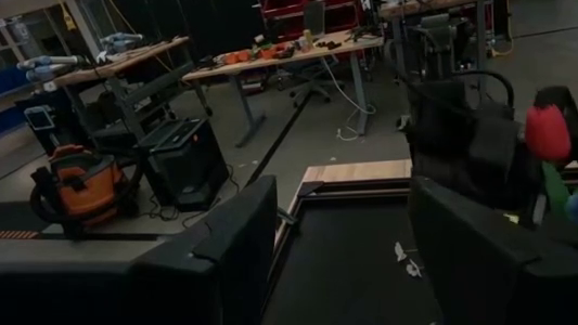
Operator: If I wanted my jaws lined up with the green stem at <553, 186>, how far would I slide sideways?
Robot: right by 21.4 centimetres
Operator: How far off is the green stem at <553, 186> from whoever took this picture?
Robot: around 32.7 centimetres
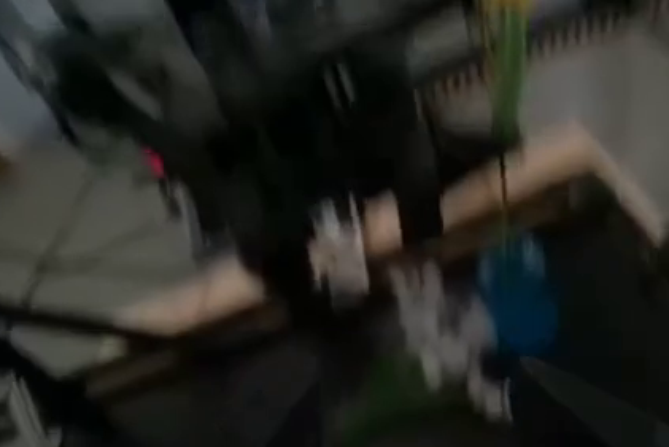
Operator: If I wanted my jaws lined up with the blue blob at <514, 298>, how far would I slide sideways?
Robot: right by 11.4 centimetres
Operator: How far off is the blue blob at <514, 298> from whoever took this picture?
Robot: around 45.5 centimetres
